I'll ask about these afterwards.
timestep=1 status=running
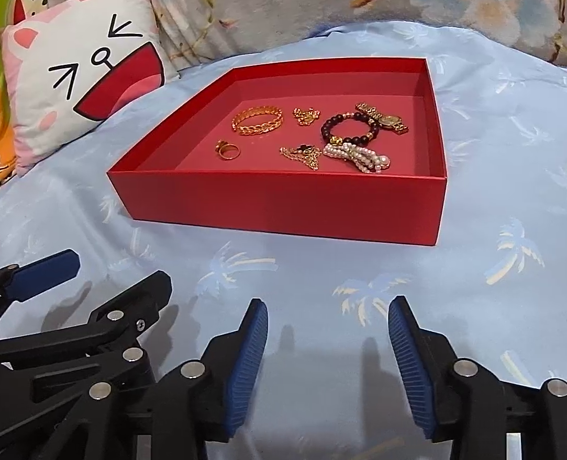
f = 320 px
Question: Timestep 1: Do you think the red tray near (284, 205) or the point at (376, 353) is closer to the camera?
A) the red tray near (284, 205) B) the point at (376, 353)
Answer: B

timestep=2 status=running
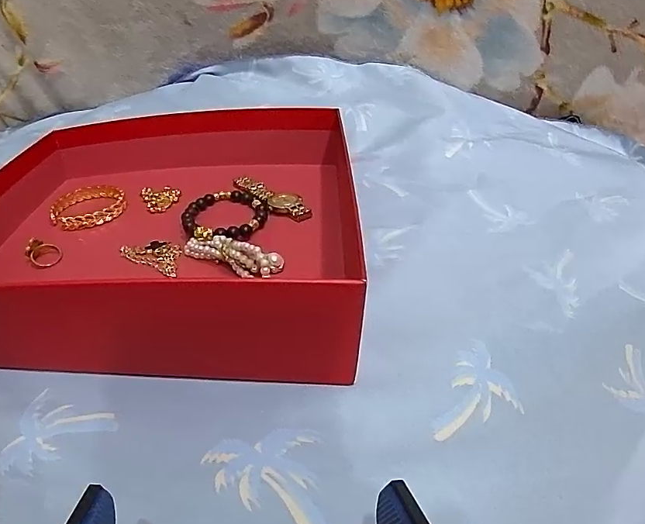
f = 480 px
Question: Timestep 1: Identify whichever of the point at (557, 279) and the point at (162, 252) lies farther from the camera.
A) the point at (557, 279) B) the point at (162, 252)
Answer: B

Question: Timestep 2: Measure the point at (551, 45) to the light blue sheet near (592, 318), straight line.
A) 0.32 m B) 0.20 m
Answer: A

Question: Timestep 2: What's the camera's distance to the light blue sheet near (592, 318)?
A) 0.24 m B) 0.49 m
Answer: A

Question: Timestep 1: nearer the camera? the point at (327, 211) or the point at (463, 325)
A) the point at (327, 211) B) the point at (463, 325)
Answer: B

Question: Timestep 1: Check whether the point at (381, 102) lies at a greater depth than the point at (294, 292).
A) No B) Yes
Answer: B

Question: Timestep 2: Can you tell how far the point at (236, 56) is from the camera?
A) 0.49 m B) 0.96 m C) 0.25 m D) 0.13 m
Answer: A

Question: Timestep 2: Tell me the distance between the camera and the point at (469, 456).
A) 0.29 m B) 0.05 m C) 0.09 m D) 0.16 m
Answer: D

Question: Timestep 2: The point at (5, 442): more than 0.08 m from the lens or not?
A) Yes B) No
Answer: A

